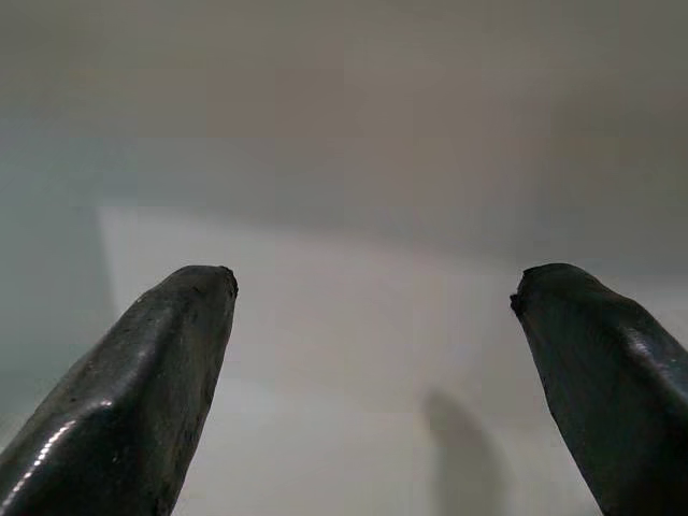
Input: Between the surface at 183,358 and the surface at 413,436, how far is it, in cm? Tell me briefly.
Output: About 12.9 cm apart.
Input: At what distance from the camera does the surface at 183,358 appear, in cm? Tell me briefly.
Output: Looks like 6.8 cm.
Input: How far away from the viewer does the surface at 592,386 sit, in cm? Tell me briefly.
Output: Depth: 7.2 cm.
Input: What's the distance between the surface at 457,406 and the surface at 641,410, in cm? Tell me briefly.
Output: Looks like 11.8 cm.
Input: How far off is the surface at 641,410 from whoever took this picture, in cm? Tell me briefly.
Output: Close to 6.1 cm.
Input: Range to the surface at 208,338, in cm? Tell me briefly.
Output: The camera is 7.9 cm from the surface at 208,338.
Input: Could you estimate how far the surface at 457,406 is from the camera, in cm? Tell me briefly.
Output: The depth is 17.2 cm.
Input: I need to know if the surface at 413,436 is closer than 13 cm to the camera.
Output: no
